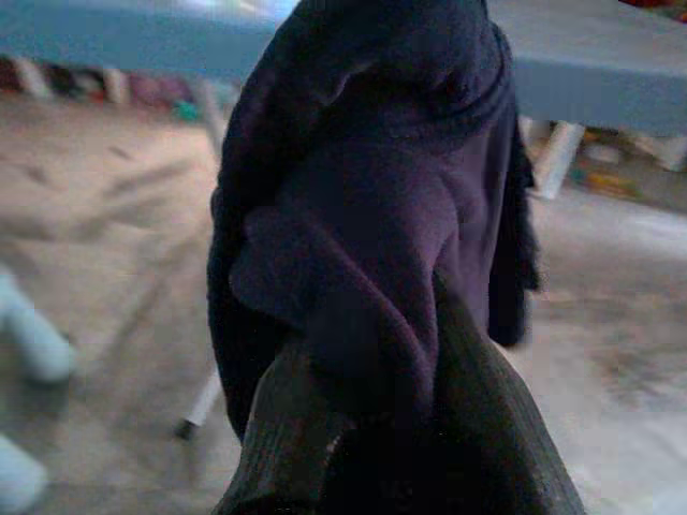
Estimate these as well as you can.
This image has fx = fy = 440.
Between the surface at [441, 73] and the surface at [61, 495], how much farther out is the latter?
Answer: 66.4 cm
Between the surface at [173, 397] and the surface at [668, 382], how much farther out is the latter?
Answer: 14.0 cm
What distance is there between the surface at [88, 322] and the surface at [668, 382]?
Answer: 133.2 cm
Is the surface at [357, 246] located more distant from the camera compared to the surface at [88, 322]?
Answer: no
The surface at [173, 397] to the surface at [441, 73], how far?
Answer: 91.4 cm
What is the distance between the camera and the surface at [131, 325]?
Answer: 97.8 cm
